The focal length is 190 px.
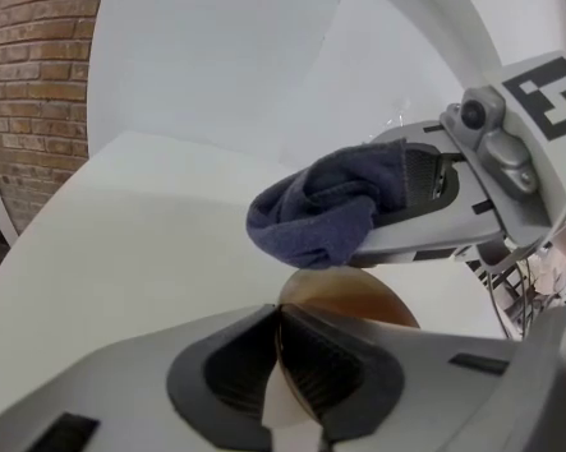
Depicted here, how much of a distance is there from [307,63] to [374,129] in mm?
258

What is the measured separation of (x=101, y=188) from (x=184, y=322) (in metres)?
0.179

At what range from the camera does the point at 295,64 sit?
0.907ft

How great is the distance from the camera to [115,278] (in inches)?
4.51

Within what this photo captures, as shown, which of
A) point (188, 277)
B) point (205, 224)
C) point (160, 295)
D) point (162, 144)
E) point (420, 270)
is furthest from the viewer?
point (420, 270)

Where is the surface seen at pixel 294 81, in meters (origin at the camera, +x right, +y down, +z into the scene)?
(0.025, -0.265, 0.297)

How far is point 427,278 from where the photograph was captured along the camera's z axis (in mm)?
307

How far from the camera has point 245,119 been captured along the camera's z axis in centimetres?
32.6

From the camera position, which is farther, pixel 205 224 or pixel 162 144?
pixel 162 144

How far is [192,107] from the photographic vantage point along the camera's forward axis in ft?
0.933

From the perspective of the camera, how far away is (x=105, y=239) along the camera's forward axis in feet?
0.425

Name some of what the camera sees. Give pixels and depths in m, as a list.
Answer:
- white bench [105, 259]: 0.119 m

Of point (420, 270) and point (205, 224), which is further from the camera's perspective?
point (420, 270)

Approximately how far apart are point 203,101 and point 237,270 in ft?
0.986

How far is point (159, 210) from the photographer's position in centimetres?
18.1

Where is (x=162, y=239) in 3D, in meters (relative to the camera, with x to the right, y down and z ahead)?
(-0.111, 0.014, 0.160)

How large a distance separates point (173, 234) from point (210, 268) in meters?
0.052

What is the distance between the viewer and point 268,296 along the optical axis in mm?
167
